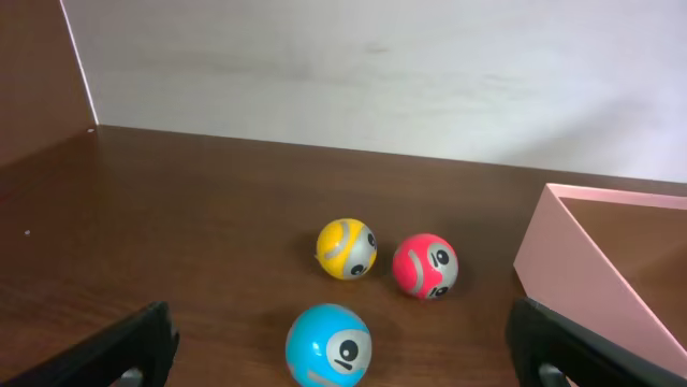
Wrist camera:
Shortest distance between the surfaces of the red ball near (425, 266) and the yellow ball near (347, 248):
1.7 cm
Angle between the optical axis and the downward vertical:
60°
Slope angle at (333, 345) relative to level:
32°
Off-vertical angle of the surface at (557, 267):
2°
